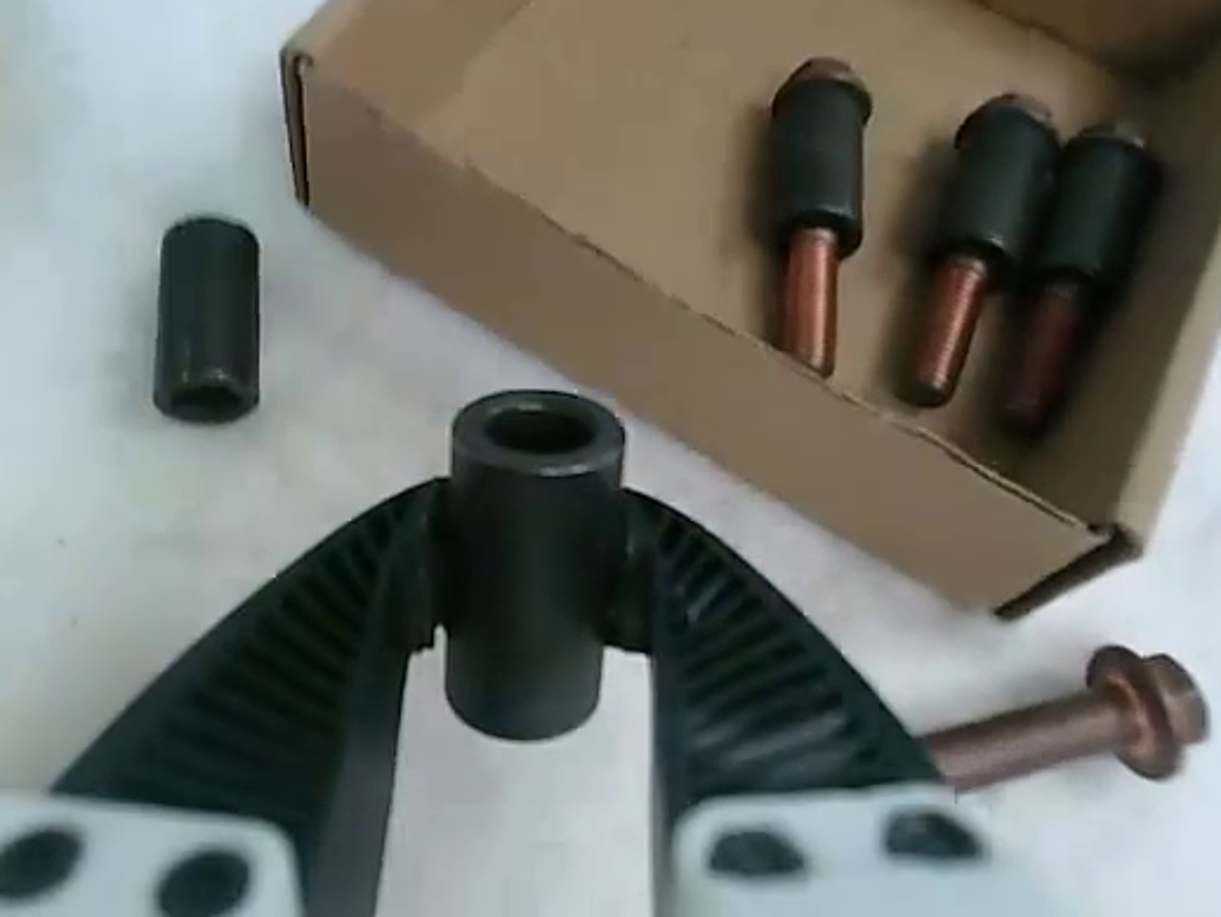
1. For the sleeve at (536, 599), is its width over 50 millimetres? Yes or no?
No
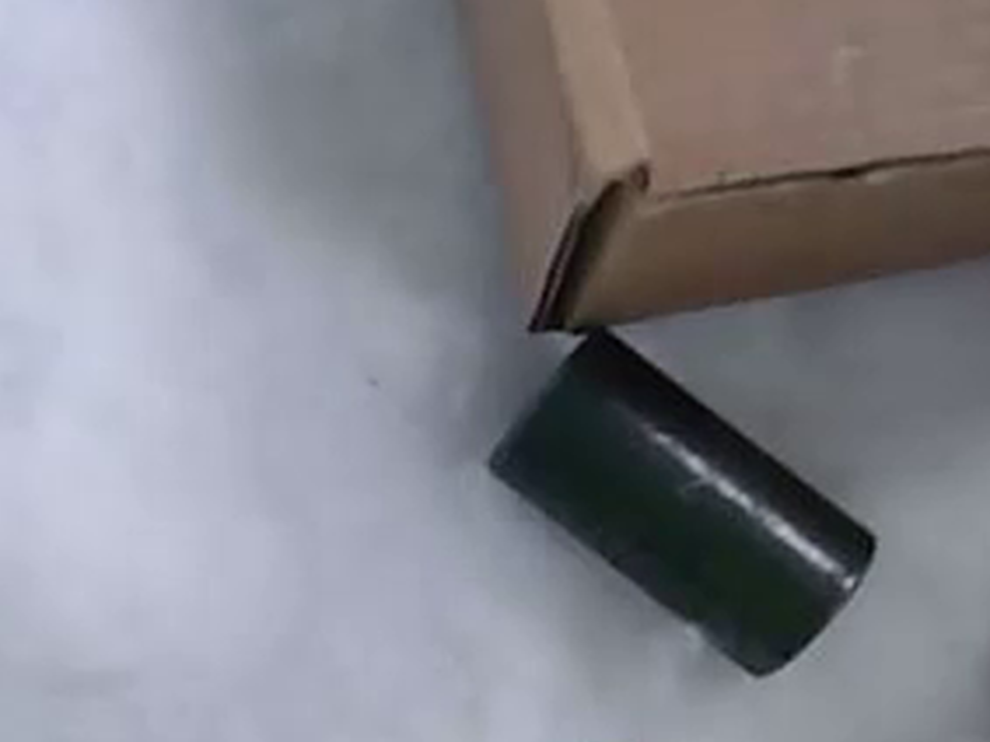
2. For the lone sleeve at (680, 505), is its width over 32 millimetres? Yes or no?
No
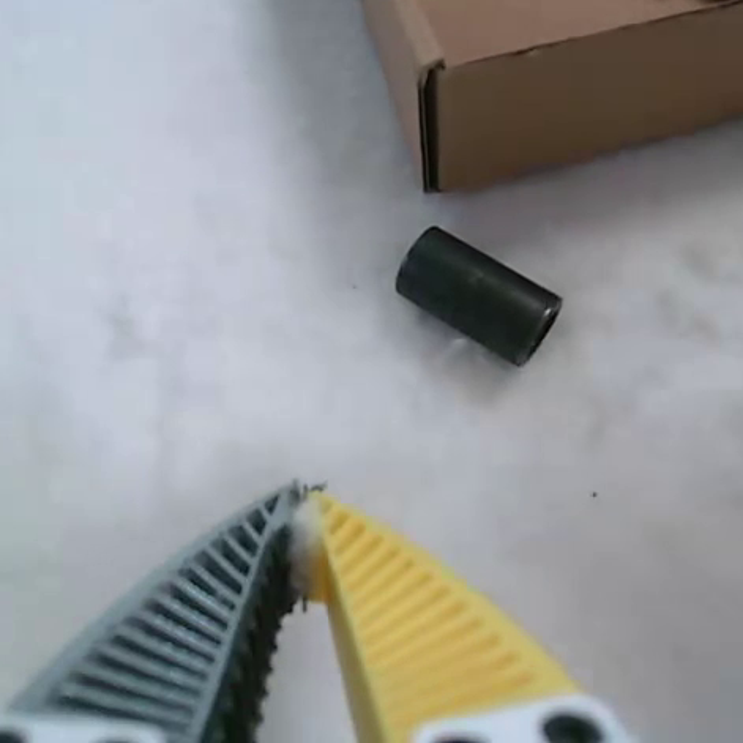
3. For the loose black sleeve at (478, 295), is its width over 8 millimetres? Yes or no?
Yes
